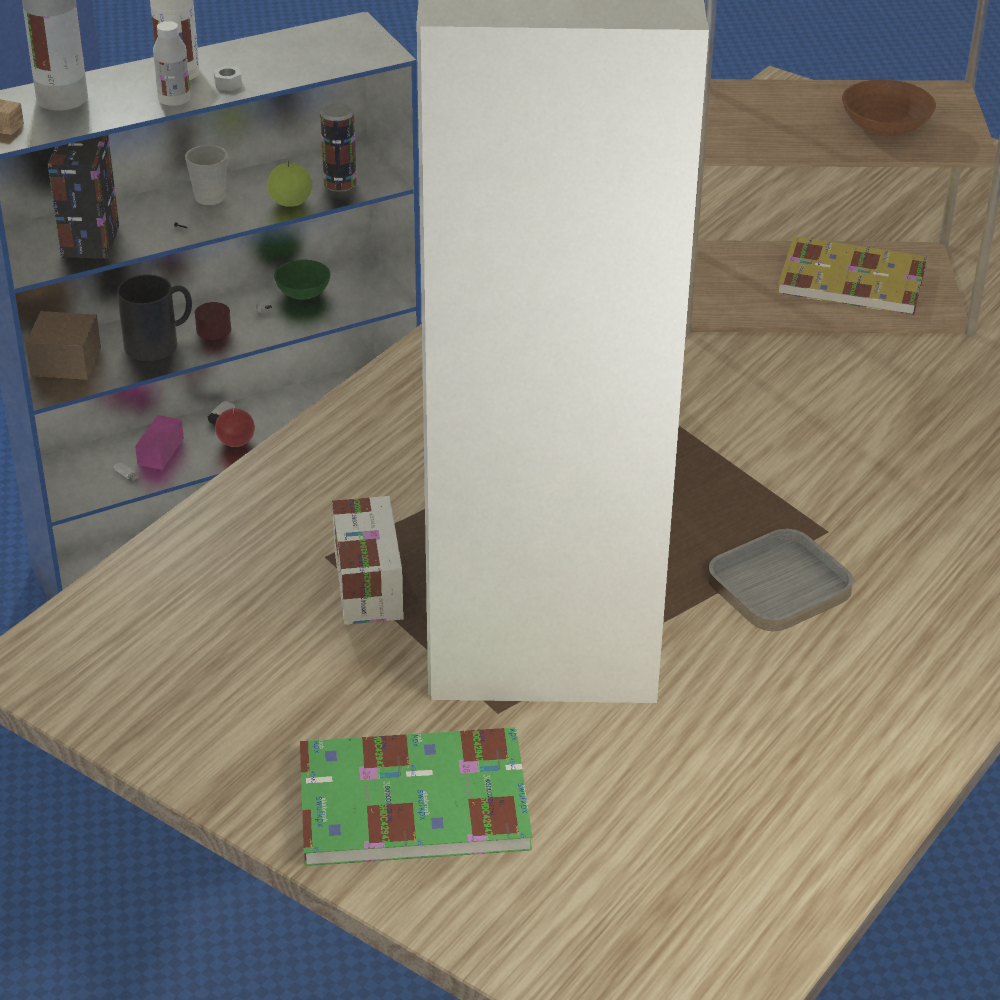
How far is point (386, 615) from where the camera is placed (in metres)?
2.266

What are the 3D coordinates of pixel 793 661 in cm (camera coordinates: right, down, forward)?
(30.8, 17.0, 222.9)

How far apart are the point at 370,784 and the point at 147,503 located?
1780mm

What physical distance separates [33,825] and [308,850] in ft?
4.490

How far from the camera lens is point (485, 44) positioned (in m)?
1.715

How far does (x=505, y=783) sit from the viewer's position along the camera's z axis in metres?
2.063

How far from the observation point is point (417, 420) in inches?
100.45

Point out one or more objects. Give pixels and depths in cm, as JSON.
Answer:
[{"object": "bowl", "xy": [888, 106], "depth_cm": 264.2}, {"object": "book", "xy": [852, 275], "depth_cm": 276.8}]

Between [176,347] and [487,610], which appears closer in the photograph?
[487,610]

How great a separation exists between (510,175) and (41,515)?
6.101ft

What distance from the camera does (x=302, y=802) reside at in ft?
6.697

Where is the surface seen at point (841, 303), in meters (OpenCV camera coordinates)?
(0.442, -0.254, 2.744)

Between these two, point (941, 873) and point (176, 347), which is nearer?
point (941, 873)

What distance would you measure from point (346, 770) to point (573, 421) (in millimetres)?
419

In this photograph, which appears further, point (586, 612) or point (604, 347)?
point (586, 612)

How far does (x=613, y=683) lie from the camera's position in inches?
85.09

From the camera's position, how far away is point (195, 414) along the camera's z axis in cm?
367.4

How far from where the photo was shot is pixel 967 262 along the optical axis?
283.7 centimetres
